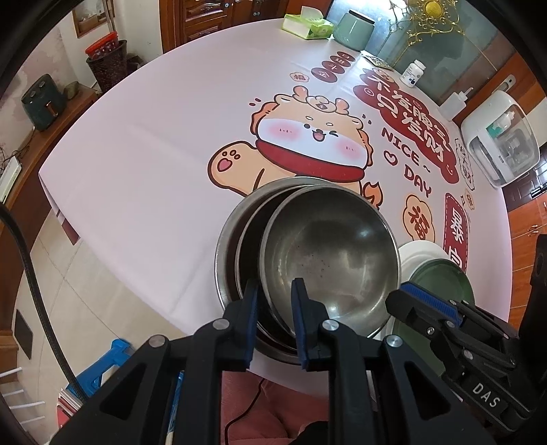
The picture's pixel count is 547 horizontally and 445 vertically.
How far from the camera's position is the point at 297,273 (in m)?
0.14

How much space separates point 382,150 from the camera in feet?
0.94

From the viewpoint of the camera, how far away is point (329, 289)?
14.5 cm

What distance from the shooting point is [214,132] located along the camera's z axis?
0.23 meters

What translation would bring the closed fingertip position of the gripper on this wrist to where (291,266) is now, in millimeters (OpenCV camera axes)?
(13, -12, 9)

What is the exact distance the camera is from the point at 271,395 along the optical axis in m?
0.17

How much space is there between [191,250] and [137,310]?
83 millimetres

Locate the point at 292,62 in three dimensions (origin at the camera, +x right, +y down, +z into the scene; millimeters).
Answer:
(41, -346, 323)

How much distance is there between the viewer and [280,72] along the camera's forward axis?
300 millimetres

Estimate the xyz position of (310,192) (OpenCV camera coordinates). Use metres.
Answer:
(0.026, -0.027, 0.139)

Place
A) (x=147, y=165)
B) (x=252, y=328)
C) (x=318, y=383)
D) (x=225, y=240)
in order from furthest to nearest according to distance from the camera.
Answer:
(x=147, y=165) > (x=318, y=383) > (x=225, y=240) > (x=252, y=328)

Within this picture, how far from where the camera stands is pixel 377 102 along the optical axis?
0.34 meters

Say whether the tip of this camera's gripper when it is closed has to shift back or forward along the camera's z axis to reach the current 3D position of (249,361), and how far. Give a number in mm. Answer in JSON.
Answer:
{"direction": "back", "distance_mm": 62}

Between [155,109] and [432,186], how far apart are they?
476 mm

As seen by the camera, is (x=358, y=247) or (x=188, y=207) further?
(x=188, y=207)

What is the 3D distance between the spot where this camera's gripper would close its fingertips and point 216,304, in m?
0.08

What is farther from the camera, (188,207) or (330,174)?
(330,174)

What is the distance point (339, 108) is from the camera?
29.6 centimetres

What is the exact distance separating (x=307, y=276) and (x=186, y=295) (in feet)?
0.37

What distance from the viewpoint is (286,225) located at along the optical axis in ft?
0.44

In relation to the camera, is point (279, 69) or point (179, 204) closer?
point (179, 204)

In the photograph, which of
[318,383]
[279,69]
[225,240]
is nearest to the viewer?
[225,240]

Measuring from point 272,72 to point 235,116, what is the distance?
0.15 m

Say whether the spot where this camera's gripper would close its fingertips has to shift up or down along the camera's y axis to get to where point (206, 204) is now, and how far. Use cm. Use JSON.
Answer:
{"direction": "up", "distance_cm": 6.3}

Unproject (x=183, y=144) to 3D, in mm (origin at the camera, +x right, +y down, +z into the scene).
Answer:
(-105, -104, 219)

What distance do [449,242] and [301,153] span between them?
0.967 ft

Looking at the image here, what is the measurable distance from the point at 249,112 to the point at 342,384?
298mm
